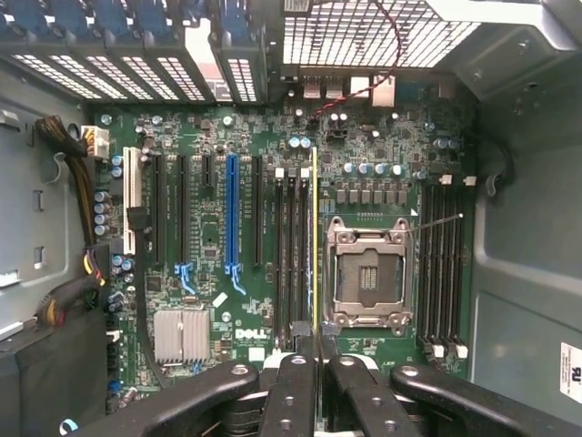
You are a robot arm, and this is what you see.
The green motherboard at (x=210, y=247) is how far from the camera?
A. 17.0 centimeters B. 30.6 centimeters

B

Which has the larger depth value, pixel (x=62, y=190) or pixel (x=25, y=29)?
A. pixel (x=62, y=190) B. pixel (x=25, y=29)

A

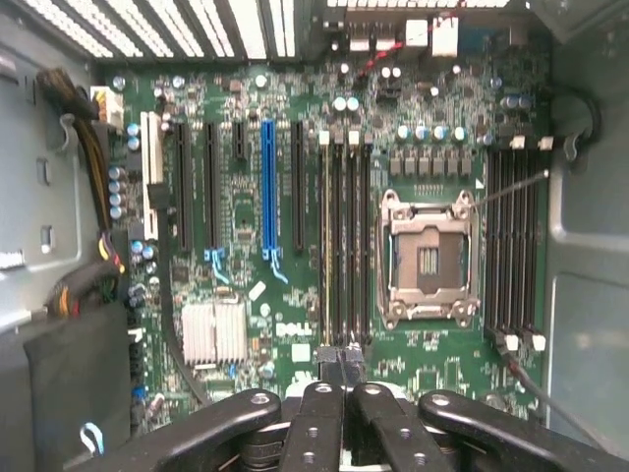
Pixel (x=369, y=389) is how far from the camera?
A. 17.4 centimeters B. 11.1 centimeters

B

Which has the larger depth value, pixel (x=405, y=453) or the empty CPU socket at (x=430, y=259)?
A. pixel (x=405, y=453) B. the empty CPU socket at (x=430, y=259)

B

